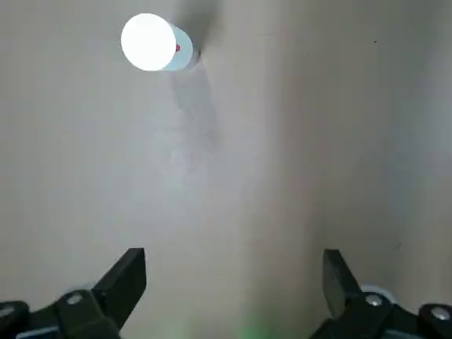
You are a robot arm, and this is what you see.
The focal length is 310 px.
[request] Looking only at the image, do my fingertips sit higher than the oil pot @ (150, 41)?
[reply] no
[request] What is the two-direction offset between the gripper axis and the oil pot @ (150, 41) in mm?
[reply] 105 left, then 150 up
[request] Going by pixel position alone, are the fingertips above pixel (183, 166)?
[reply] no
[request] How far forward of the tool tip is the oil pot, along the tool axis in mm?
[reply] 189
